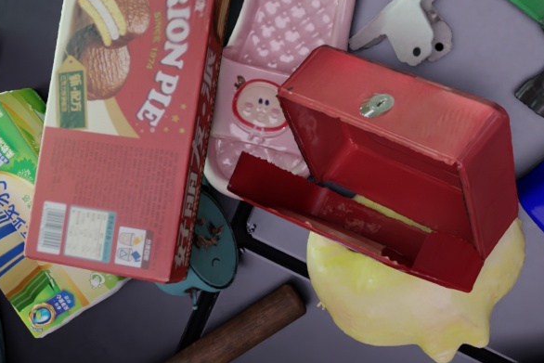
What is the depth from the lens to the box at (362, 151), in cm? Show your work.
Edges: (277, 94), (518, 203)
True size across the view: about 18.5 cm
Size in the image = sqrt((518 - 277)^2 + (203 - 94)^2) = 265 px
Focal length: about 850 px
Depth = focal length * true size / size in the image = 850 * 18.5 / 265 = 59.3 cm
